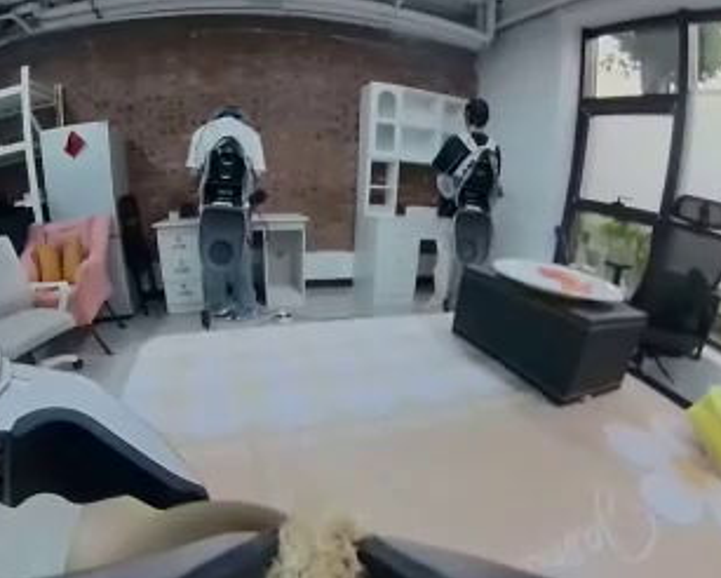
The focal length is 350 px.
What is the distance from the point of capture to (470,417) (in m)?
0.307

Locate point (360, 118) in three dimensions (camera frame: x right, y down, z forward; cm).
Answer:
(1.9, -162.0, 331.4)

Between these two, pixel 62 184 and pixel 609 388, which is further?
pixel 62 184

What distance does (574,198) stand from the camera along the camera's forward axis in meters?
2.942

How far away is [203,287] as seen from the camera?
8.917 feet

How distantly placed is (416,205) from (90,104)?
315.7 cm

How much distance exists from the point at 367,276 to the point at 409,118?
1519 mm

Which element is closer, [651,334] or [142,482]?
[142,482]

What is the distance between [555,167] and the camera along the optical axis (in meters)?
2.888

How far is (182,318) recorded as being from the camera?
8.887ft

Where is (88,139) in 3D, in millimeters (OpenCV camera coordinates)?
(-1893, -1162, 2097)

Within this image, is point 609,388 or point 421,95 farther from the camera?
point 421,95

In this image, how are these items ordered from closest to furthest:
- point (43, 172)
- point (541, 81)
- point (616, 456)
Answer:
point (616, 456), point (43, 172), point (541, 81)

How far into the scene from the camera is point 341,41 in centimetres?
309.2

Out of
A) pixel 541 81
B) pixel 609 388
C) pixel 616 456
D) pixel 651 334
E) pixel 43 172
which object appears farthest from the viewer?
pixel 541 81

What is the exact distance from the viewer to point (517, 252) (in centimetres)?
333.1

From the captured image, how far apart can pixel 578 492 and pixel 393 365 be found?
0.226 meters

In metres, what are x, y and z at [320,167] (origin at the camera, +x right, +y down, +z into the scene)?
(-0.364, -1.161, 3.366)

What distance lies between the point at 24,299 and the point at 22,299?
16 millimetres

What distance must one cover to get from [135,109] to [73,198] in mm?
1027

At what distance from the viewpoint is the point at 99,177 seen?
220.5cm

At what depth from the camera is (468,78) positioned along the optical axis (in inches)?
141.40

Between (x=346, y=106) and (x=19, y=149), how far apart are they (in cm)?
273.4
